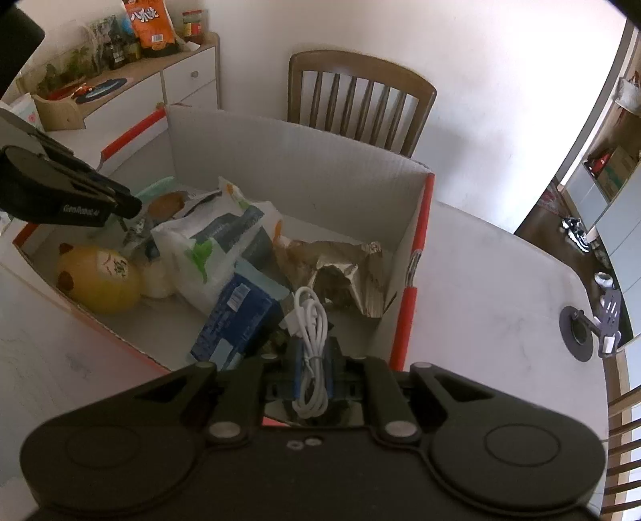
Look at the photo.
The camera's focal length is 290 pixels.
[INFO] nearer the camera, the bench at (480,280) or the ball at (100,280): ball
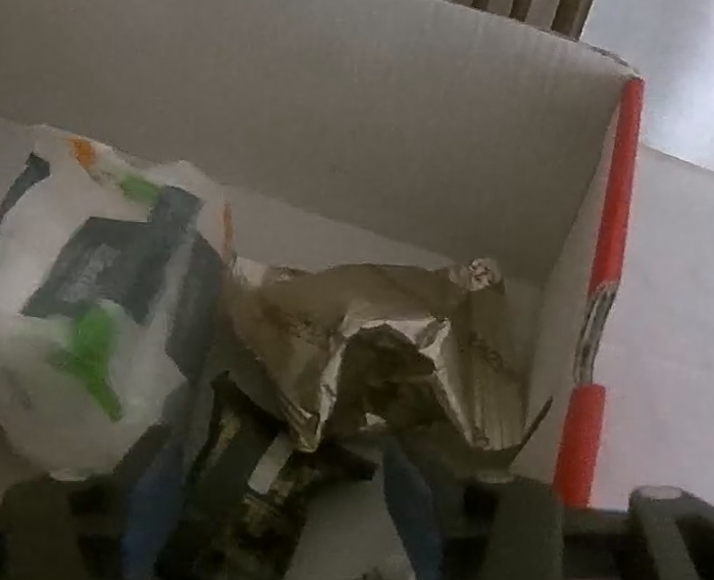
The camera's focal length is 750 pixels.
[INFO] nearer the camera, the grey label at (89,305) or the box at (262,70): grey label
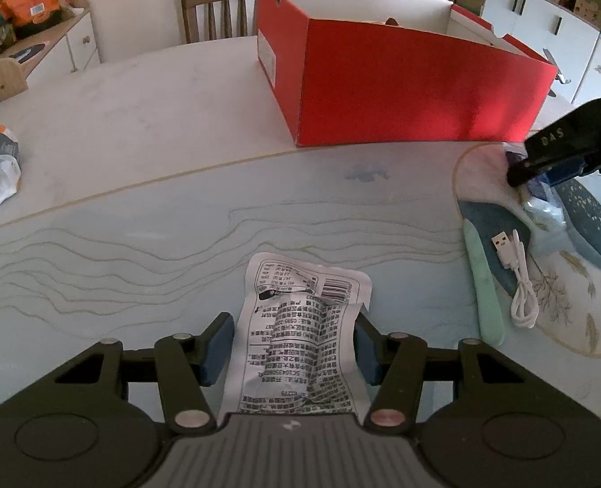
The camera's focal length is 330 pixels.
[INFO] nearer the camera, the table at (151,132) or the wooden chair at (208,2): table
